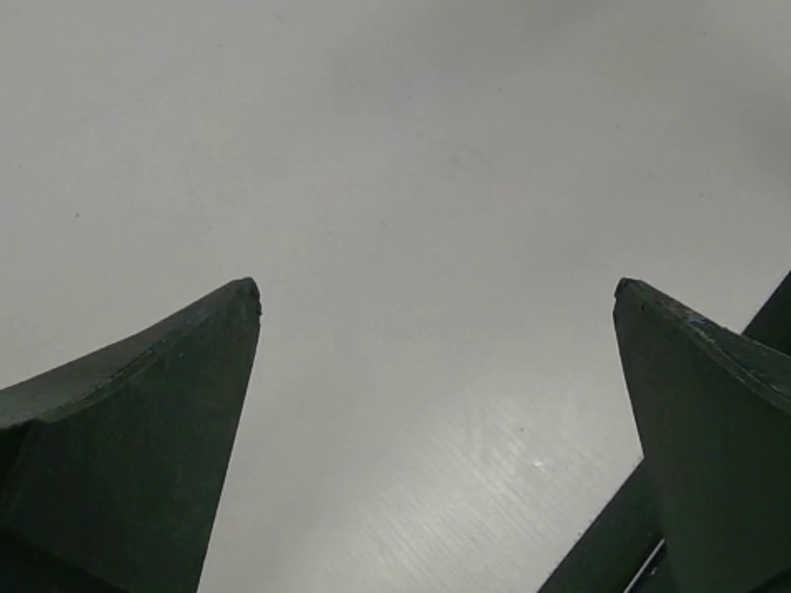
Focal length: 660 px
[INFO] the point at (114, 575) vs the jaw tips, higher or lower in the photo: lower
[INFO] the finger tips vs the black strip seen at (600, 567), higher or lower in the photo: higher
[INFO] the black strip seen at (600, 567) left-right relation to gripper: right
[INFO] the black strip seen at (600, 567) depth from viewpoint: 14.3 inches
